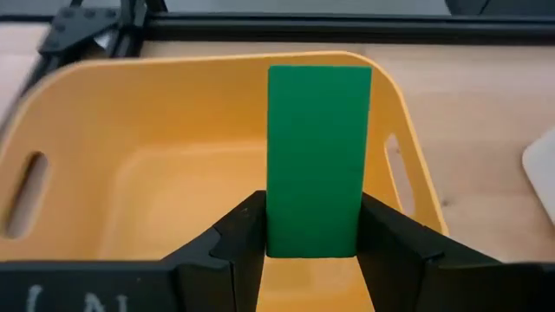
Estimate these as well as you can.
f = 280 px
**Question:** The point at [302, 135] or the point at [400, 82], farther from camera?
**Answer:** point at [400, 82]

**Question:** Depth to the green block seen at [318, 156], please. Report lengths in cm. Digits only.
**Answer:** 8.7

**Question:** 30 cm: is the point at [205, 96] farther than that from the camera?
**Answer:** No

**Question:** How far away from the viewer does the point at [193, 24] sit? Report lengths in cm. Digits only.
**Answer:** 27.3

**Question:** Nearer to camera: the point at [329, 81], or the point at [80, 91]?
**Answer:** point at [329, 81]

